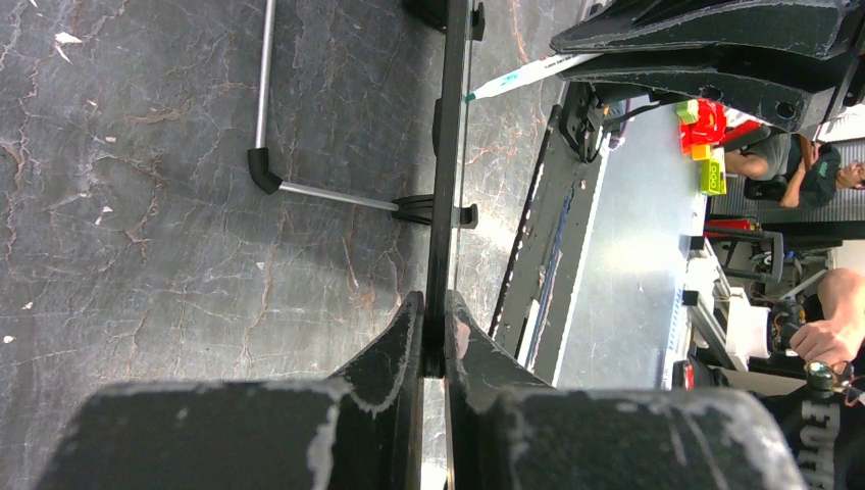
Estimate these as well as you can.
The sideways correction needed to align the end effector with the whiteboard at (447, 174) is 0.4 cm to the right.
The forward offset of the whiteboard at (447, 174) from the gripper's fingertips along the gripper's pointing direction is 1.0 cm.
